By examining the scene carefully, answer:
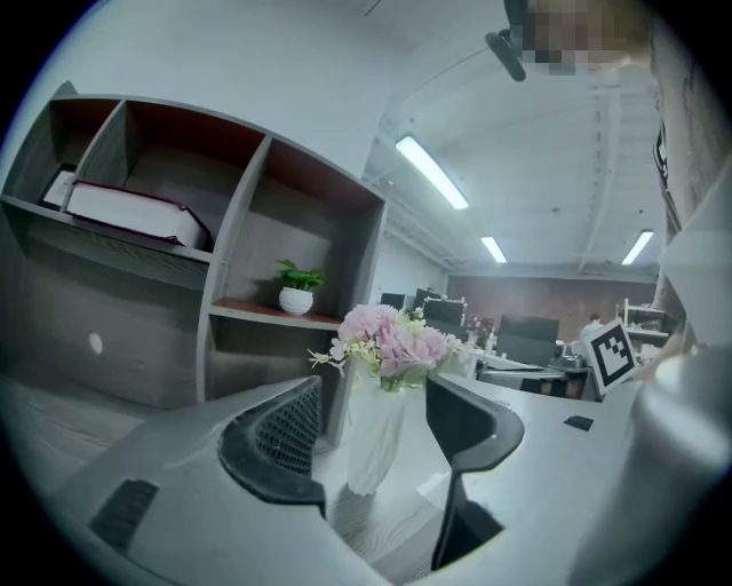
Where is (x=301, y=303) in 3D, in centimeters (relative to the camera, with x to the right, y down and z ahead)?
(-12.1, 1.9, 29.9)

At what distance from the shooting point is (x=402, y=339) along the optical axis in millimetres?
195

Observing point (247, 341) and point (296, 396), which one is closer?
point (296, 396)

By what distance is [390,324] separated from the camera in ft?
0.690

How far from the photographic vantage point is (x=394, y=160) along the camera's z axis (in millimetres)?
1896

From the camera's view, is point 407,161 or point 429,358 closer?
point 429,358

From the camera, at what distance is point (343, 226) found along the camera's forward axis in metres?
0.435

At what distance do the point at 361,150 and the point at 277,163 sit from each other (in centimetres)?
31.0

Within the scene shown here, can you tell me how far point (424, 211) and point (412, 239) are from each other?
3.830 ft

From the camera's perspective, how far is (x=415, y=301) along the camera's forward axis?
12.638 ft

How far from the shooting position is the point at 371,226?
0.373 m

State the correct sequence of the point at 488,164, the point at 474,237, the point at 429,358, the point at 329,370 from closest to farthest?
the point at 429,358
the point at 329,370
the point at 488,164
the point at 474,237

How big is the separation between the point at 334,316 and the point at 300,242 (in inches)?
7.69

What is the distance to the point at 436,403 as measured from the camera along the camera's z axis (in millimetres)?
94

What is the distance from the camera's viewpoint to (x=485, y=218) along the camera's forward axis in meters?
2.484

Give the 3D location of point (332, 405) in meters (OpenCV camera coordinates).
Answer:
(-0.082, 0.255, 0.346)

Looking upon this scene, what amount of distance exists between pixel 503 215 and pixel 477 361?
7.607 feet

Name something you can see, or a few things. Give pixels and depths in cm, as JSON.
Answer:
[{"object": "flowers", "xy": [389, 340], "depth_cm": 18.8}]
